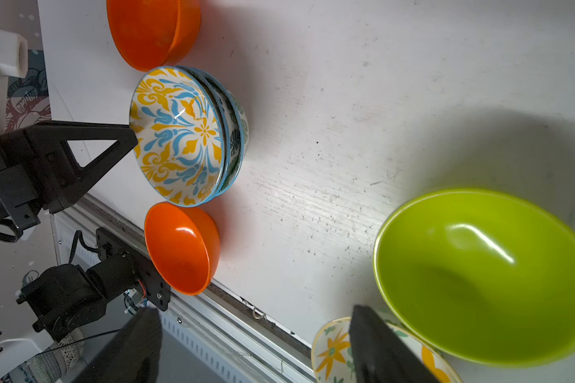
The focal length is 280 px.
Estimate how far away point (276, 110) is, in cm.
27.5
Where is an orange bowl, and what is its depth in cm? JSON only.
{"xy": [153, 14], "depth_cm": 30.8}
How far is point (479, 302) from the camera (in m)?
0.201
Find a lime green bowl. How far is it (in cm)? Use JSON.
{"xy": [487, 273], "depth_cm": 20.1}
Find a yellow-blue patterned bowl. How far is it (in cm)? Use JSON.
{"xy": [181, 149], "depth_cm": 29.1}
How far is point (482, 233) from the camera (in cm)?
19.9
